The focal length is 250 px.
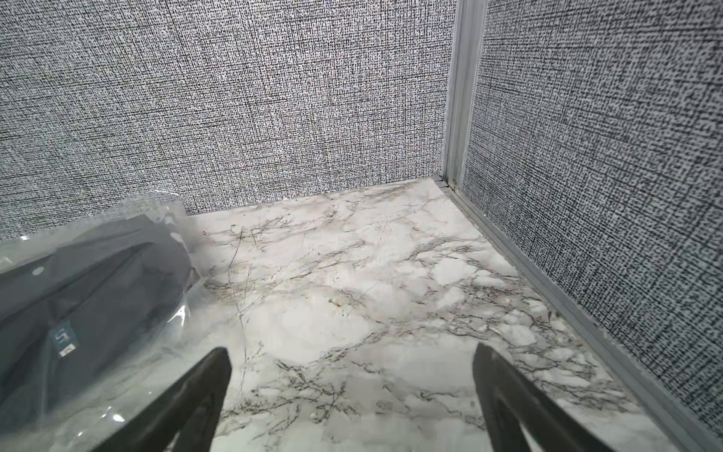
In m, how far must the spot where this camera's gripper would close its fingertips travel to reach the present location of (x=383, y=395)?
0.16

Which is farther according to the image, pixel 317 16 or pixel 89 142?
pixel 89 142

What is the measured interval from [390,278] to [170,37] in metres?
0.48

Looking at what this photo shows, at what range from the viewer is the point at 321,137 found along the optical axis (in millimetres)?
472

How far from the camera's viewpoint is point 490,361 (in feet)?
0.28

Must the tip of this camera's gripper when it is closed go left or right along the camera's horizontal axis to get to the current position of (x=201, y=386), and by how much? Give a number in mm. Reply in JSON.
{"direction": "left", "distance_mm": 48}

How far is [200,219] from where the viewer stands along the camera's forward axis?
518mm

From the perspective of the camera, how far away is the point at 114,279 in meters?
0.29

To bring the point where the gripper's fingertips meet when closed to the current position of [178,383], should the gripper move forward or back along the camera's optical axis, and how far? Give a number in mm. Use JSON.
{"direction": "back", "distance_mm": 21}

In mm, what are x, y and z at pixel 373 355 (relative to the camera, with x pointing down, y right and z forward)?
(128, 22, 256)

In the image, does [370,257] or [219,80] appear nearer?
[370,257]

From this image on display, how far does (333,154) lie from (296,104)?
0.10m

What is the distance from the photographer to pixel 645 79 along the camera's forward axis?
8.89 inches

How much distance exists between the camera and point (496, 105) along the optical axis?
41.6cm

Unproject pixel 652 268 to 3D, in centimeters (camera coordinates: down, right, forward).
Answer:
(4.5, 28.9, 24.3)

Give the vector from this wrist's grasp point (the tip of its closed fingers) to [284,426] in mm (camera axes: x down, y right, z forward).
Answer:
(113, -58, 119)

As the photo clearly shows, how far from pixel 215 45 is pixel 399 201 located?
15.42 inches

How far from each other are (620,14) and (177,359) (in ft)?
1.79

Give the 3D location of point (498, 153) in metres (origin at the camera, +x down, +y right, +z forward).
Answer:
(-0.104, 0.250, 0.432)

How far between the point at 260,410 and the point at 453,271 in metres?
0.26

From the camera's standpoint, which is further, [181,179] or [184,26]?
[181,179]

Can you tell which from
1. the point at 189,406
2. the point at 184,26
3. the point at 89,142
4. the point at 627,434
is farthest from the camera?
the point at 89,142

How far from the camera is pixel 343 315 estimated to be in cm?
29.7

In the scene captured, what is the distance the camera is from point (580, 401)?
0.676 ft

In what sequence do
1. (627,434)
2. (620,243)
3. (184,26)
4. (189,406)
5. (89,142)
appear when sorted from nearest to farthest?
(189,406), (627,434), (620,243), (184,26), (89,142)

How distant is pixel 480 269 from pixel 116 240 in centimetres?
49.0

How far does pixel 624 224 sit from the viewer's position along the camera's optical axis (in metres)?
0.26
